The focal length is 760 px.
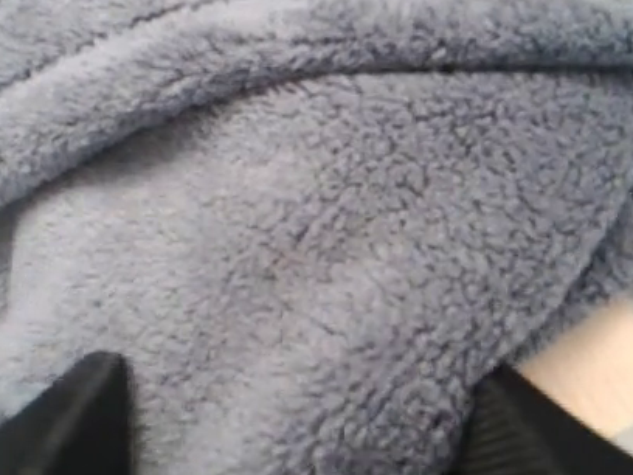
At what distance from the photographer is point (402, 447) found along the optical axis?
10.2 centimetres

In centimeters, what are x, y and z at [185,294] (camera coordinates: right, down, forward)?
(-1.9, 0.8, 10.7)

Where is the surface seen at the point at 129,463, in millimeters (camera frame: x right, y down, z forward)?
(-27, 32, 109)

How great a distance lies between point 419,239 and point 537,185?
18mm

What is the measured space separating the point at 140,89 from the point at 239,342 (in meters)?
0.04

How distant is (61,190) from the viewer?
0.12 meters

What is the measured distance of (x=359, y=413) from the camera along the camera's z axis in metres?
0.10

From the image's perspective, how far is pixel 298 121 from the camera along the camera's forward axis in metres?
0.11

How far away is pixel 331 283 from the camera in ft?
0.34

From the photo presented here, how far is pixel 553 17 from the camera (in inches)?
4.10

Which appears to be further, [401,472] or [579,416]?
[579,416]

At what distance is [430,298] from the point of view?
0.10m

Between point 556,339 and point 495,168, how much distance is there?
33 mm

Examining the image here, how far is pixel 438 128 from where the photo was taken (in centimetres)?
10.6

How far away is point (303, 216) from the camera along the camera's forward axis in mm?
105

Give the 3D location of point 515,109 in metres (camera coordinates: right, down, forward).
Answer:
(0.027, -0.018, 0.107)

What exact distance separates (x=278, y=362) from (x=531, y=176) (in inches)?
1.69

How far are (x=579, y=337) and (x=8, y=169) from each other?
0.309 ft

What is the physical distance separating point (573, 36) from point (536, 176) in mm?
19

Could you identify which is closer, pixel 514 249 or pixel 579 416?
pixel 514 249
